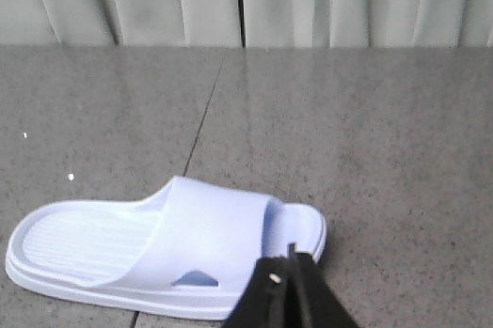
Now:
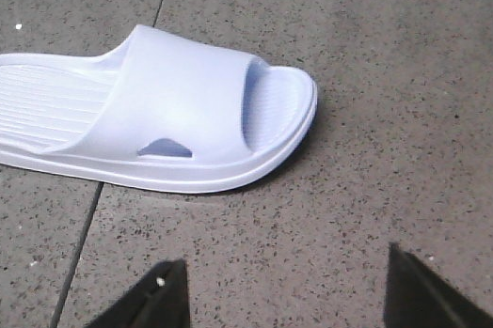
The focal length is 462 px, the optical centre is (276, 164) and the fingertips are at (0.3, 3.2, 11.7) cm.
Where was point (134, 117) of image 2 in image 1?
[170, 252]
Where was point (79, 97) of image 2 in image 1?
[123, 236]
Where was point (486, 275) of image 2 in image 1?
out of view
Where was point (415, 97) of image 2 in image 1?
[414, 226]
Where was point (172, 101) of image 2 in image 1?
[203, 238]
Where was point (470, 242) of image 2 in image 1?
out of view
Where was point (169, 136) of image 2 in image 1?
[200, 268]
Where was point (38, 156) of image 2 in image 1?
[85, 289]
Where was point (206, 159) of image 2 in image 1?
[230, 287]
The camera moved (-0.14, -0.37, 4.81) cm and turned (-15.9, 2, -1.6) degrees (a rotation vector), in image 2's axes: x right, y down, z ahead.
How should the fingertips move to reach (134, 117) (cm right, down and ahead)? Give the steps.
Same point in image 1: (170, 252)
Lens distortion: small
Corrected for the turn = (170, 252) rotated by (15.9, -2, 1.6) degrees = (154, 120)
Shift in x = 154 − 134 = 20 px
Pixels from centre = 154 − 276 = -122 px
Depth = (focal length × move right − pixels from centre × move ahead) ÷ shift = (462 × (-0.14) − (-122) × 4.81) ÷ 20 = (-64.68 − (-586.82)) ÷ 20 = 522.14 ÷ 20 = 26.1 cm
Right of the camera = (x − centre x) × depth ÷ focal length = (134 − 276) × 26.1 ÷ 462 = -8.0 cm
Down from the camera = (y − centre y) × depth ÷ focal length = (117 − 164) × 26.1 ÷ 462 = -2.7 cm
From the fingertips = (right, down, depth) − fingertips = (-8.0, -2.7, 26.1) − (0.3, 3.2, 11.7) = (-8.3, -5.9, 14.4) cm
Between the fingers? no
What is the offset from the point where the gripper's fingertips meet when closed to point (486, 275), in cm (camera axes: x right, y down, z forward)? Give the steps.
Same point in image 1: out of view, so can't triangulate
Estimated depth ≈ 26.0 cm
Right of the camera = (x − centre x) × depth ÷ focal length = (486 − 276) × 26.0 ÷ 462 = 11.8 cm
Down from the camera = (y − centre y) × depth ÷ focal length = (275 − 164) × 26.0 ÷ 462 = 6.2 cm
From the fingertips = (right, down, depth) − fingertips = (11.8, 6.2, 26.0) − (0.3, 3.2, 11.7) = (11.5, 3.0, 14.3) cm
Between the fingers? no
